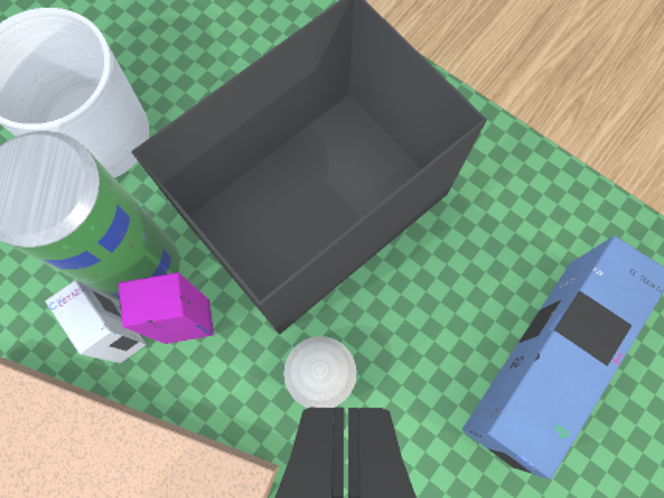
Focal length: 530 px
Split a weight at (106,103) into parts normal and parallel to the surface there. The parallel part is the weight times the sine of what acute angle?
88 degrees.

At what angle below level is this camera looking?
73 degrees.

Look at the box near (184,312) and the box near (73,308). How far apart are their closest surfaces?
1.2 cm.

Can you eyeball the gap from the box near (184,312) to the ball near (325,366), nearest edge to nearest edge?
5.2 cm.

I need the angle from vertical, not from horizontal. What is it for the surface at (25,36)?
2 degrees.

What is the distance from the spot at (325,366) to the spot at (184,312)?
8.2 cm.

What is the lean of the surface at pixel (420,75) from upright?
0 degrees.

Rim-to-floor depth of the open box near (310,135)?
9.6 cm.

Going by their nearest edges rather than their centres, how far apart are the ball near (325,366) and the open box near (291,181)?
1.6 cm.

